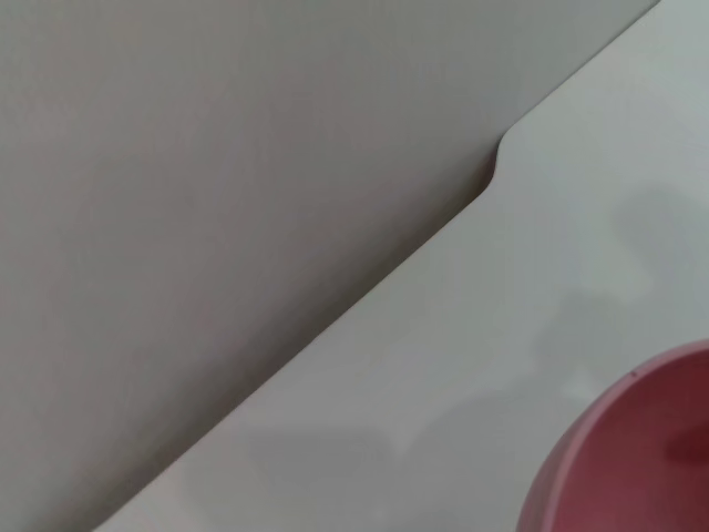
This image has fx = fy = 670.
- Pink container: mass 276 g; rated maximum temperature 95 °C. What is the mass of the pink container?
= The pink container has a mass of 276 g.
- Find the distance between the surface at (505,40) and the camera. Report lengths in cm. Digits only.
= 41.0
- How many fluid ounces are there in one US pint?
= There are 16 US fluid ounces in one US pint.
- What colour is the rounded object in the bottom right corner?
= The rounded object in the bottom right corner is pink.
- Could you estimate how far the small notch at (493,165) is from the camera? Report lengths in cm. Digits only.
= 48.8
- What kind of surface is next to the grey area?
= A smooth white surface, like a tabletop
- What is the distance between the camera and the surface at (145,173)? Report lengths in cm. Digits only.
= 26.7
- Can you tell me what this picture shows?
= It shows a close-up of a white surface with a stepped edge beside a plain grey area, with part of a pink rounded container in the lower right corner.
